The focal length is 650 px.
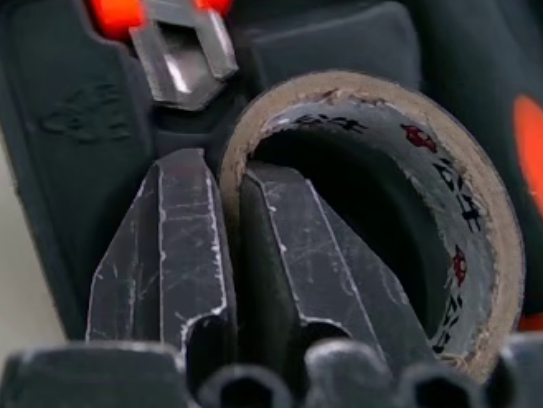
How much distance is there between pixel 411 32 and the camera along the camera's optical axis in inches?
5.23

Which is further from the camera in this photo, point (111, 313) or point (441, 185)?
point (441, 185)

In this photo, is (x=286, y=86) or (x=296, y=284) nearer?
(x=296, y=284)

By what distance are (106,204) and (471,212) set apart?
5.9 centimetres

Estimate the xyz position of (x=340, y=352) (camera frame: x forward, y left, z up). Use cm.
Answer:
(6.3, -0.6, -1.4)

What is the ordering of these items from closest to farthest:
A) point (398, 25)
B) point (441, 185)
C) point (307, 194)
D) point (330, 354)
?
point (330, 354), point (307, 194), point (441, 185), point (398, 25)

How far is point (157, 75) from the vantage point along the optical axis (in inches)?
4.91

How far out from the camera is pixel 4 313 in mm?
128

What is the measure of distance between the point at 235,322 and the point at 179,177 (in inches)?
1.48

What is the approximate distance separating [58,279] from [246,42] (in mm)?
60

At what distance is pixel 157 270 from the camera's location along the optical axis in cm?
7.1

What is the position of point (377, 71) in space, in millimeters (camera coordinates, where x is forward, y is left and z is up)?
(128, -20, 25)

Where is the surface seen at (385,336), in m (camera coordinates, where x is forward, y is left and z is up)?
(0.067, -0.011, -0.013)

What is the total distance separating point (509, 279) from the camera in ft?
0.340

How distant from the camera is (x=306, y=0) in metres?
0.144

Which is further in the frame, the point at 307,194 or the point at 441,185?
the point at 441,185

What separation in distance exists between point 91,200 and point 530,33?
0.100 m

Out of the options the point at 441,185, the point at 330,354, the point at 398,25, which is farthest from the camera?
the point at 398,25

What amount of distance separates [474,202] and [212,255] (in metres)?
0.051

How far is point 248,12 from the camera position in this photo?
5.58 inches

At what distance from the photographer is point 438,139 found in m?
0.105

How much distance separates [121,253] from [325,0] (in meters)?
0.089

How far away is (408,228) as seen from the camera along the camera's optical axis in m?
0.120
